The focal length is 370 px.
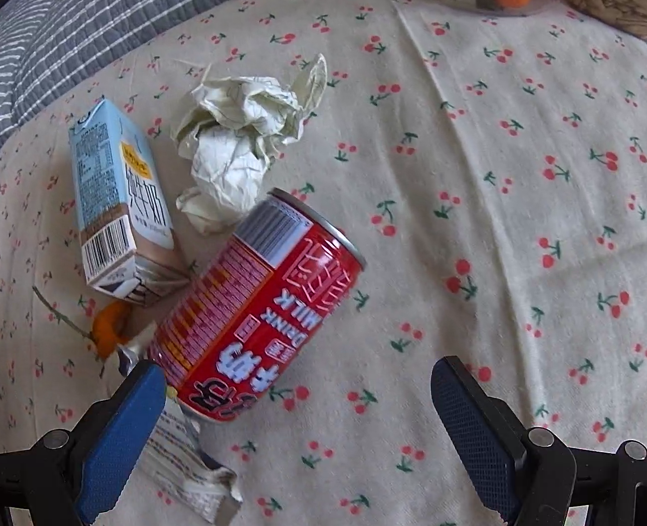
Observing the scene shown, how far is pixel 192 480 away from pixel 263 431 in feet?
0.17

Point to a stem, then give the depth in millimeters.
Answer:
[69,322], 204 millimeters

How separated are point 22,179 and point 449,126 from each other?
14.68 inches

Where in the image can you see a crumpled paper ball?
(245, 134)

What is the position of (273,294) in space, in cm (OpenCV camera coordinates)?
(-1.7, 1.1, 12.8)

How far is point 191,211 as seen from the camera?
0.19m

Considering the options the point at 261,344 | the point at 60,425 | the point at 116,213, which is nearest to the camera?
the point at 261,344

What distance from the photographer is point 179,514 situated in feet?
0.51

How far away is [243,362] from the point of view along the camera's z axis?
5.11 inches

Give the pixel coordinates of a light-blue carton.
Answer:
[120,204]

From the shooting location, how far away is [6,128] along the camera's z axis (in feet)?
1.01

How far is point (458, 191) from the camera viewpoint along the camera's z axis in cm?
16.6

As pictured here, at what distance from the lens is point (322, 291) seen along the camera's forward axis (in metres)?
0.14

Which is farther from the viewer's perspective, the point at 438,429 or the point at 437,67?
the point at 437,67

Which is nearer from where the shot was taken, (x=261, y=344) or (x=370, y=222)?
(x=261, y=344)

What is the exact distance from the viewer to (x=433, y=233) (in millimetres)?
166

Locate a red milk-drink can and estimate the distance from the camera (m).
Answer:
[260, 309], 0.128 m

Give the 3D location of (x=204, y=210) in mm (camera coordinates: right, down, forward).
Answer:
(-63, -28, 189)

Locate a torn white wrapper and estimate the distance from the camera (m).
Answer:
(185, 469), 0.160 m

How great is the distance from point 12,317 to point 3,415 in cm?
8.8

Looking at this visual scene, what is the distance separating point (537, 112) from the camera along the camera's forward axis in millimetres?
168

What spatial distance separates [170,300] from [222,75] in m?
0.16
